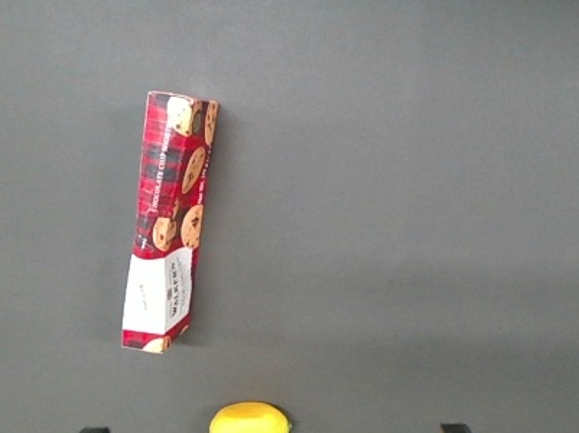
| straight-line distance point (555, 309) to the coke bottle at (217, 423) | can't see any coke bottle |
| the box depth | 50 cm |
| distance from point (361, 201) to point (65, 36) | 32 cm |
